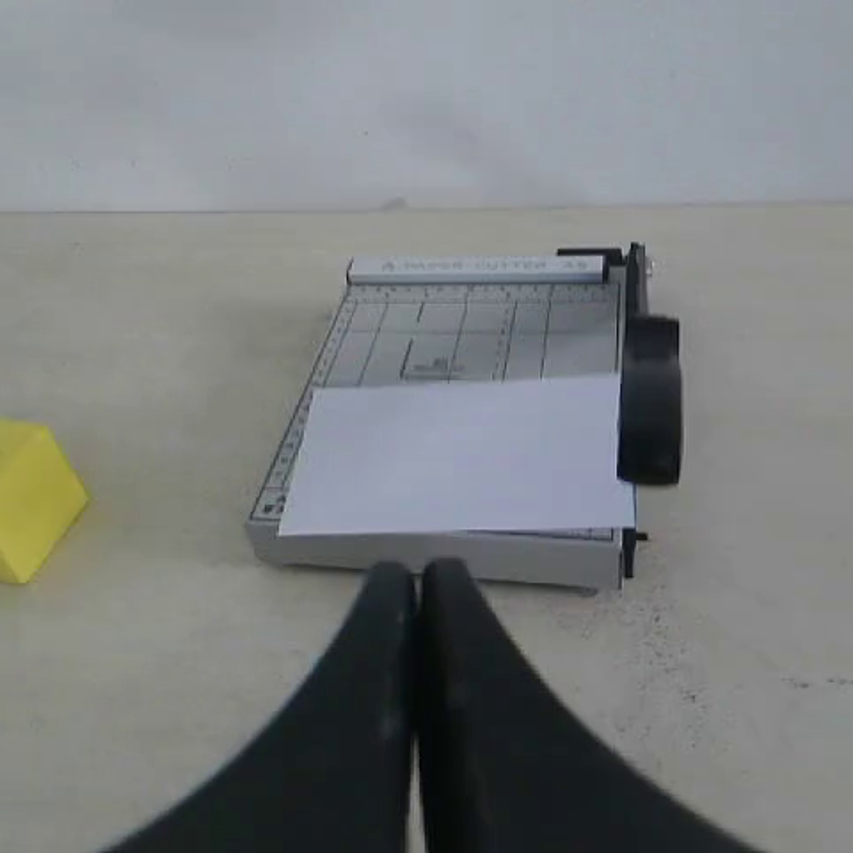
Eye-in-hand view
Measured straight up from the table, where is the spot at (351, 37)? Around 13.8 centimetres
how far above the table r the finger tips Around 24.0 centimetres
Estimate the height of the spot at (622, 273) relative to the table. Around 3.7 centimetres
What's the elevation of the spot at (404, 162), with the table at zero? Around 4.2 centimetres
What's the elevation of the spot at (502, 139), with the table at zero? Around 5.7 centimetres
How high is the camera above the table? Around 34.1 centimetres
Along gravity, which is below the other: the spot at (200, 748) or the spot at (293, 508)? The spot at (200, 748)
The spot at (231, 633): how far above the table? Around 0.0 centimetres
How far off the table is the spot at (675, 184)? Around 1.6 centimetres
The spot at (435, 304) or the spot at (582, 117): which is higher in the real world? The spot at (582, 117)
